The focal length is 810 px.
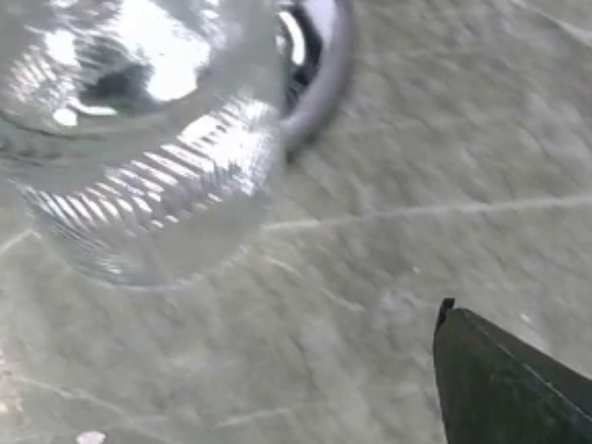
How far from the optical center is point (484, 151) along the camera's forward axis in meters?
0.36

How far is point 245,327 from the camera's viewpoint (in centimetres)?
32.9

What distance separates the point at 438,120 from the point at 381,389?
0.394ft

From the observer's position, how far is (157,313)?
0.33 meters

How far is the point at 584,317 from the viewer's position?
34.0 centimetres

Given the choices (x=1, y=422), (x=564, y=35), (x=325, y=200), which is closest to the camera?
(x=1, y=422)

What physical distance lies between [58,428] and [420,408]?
144 millimetres

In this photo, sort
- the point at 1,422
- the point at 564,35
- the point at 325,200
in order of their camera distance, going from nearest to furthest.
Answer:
the point at 1,422 → the point at 325,200 → the point at 564,35

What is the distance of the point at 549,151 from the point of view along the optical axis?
0.36 m

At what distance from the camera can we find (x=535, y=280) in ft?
1.12

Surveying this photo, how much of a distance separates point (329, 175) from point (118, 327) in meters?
0.11

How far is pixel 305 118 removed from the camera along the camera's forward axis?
0.35 meters

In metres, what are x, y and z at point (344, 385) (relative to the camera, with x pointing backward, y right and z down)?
(-0.325, 0.019, 0.065)

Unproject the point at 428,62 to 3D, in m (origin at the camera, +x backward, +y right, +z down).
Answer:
(-0.369, 0.059, -0.071)

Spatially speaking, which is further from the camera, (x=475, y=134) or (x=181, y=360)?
(x=475, y=134)

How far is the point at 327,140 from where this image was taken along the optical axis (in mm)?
355

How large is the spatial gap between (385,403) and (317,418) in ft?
0.09

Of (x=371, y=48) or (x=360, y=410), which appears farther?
(x=371, y=48)

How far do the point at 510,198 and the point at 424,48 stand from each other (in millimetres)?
78

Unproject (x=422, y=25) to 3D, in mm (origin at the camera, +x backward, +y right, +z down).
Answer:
(-374, 57, -89)

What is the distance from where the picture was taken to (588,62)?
37.4cm

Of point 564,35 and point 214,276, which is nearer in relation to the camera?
point 214,276

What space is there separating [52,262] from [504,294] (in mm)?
188
